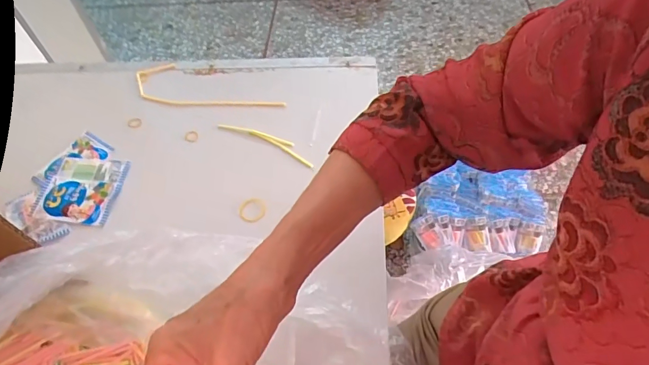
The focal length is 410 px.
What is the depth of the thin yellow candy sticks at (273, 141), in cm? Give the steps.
Edge pixels: (218, 124), (313, 166)
Physical span ~ 15.5 cm
Span in the image = sqrt((313 - 218)**2 + (166 - 124)**2) = 104 px
Distance = focal length * physical span / span in the image = 410 * 15.5 / 104 = 61.1 cm
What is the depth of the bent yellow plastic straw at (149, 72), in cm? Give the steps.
Edge pixels: (151, 101), (284, 102)
Physical span ~ 22.7 cm
Span in the image = sqrt((284 - 151)**2 + (102 - 101)**2) = 133 px
Distance = focal length * physical span / span in the image = 410 * 22.7 / 133 = 70.0 cm
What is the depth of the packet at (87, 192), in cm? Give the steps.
Edge pixels: (33, 213), (129, 162)
Physical span ~ 15.3 cm
Span in the image = sqrt((129 - 33)**2 + (213 - 162)**2) = 109 px
Distance = focal length * physical span / span in the image = 410 * 15.3 / 109 = 57.6 cm
